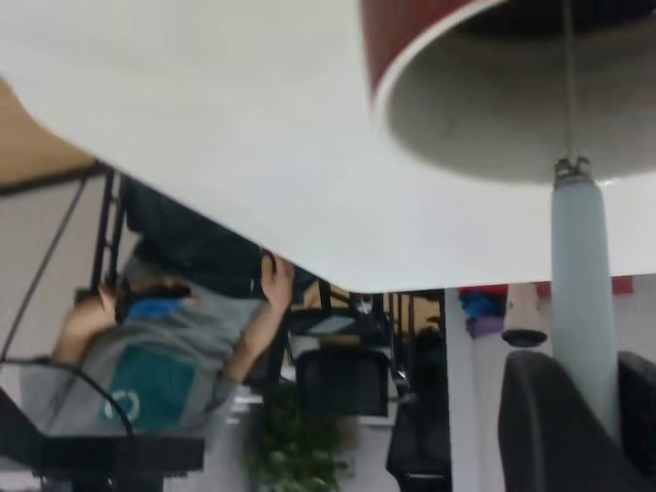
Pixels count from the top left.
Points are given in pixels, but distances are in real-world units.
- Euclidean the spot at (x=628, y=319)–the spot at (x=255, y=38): 53.7 inches
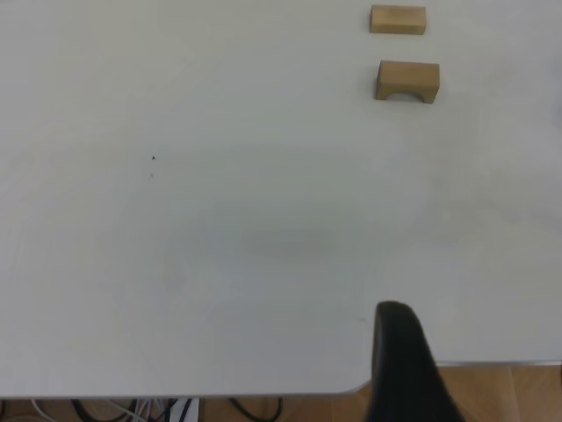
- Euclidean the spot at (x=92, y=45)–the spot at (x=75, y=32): 1.2 inches
